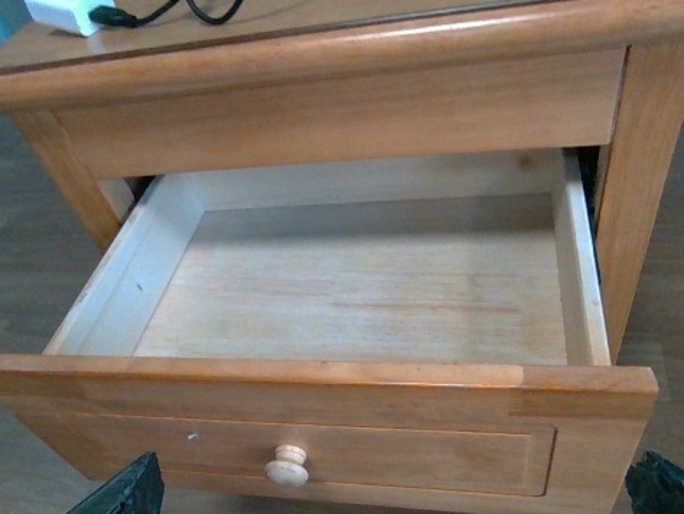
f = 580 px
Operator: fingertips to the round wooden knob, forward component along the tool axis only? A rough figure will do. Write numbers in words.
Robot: seventeen centimetres
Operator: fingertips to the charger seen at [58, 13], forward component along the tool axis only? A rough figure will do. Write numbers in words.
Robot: thirty-seven centimetres
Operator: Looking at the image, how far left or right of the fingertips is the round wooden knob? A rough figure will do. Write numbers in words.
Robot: left by four centimetres
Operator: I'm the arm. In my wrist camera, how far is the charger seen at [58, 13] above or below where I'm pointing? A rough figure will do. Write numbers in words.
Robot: up by seven centimetres
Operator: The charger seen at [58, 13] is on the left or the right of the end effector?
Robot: left
